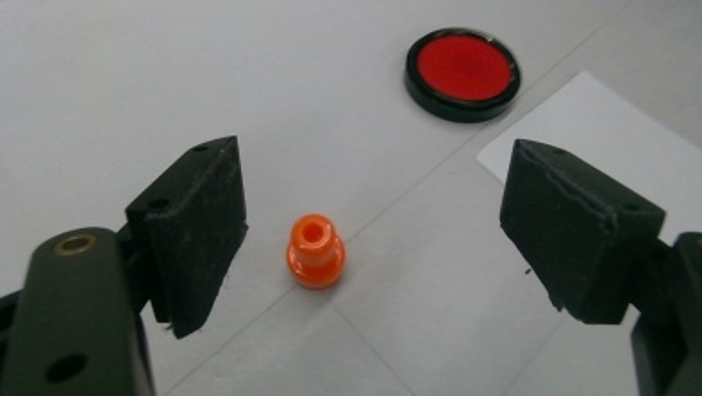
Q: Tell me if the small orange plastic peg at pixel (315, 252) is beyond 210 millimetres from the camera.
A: no
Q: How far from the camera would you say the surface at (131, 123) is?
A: 215 millimetres
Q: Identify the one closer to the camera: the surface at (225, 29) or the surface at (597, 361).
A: the surface at (597, 361)
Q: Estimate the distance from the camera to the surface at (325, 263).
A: 160 millimetres
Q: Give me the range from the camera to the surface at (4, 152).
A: 204 millimetres
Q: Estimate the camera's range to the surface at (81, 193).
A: 193 millimetres
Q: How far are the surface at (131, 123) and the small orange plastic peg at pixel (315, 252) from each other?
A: 142 millimetres
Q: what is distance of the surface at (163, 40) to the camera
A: 248 millimetres
